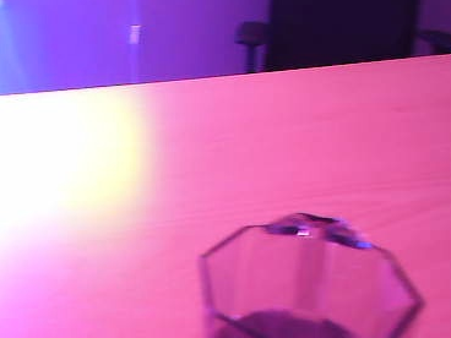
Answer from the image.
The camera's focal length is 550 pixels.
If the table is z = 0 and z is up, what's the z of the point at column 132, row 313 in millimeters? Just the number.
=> 0
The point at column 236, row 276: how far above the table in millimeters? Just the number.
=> 82
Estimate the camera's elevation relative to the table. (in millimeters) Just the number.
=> 224
